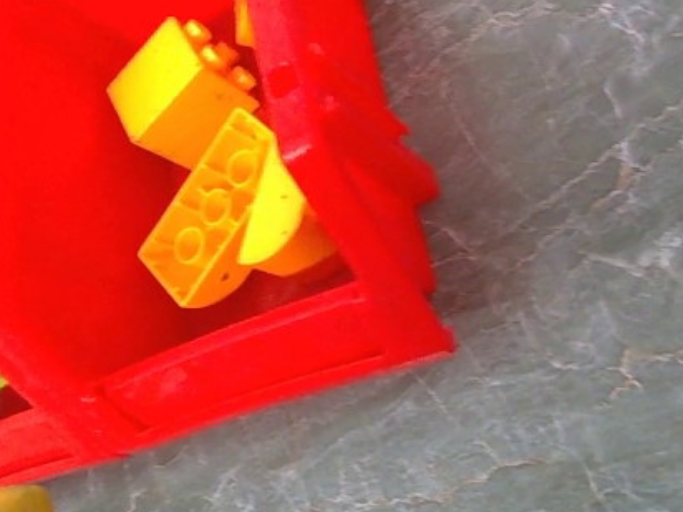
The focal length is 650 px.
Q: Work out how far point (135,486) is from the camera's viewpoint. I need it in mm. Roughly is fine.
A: 250 mm
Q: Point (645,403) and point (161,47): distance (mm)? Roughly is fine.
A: 197 mm
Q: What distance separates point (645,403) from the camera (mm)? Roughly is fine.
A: 158 mm
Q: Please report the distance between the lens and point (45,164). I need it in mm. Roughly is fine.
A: 210 mm
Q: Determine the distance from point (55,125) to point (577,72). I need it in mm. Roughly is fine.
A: 167 mm
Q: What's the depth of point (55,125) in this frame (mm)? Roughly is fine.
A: 220 mm
